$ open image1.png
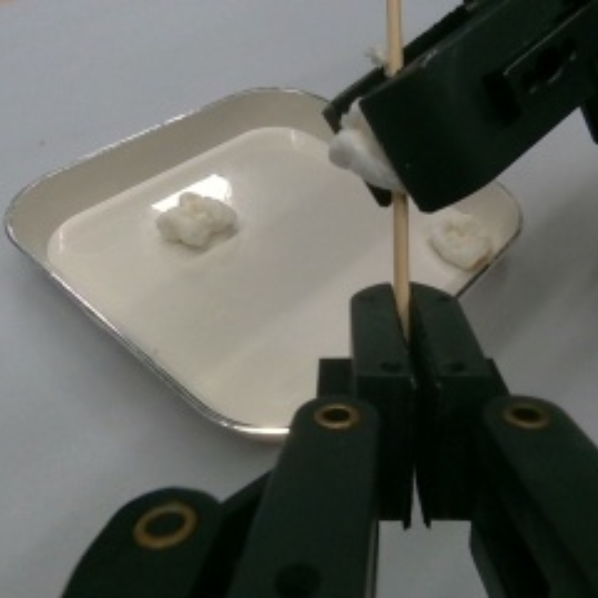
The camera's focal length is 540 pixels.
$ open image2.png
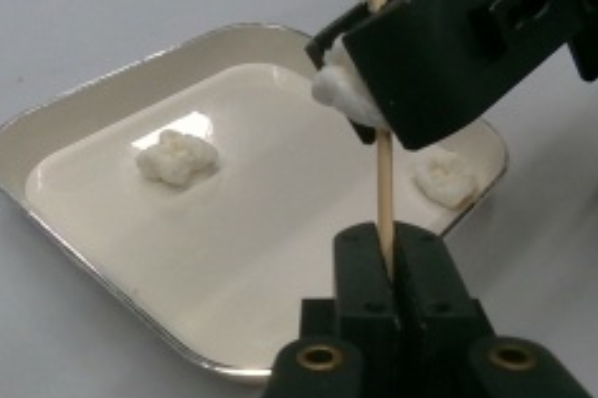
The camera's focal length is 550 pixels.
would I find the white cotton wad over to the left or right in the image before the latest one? Left
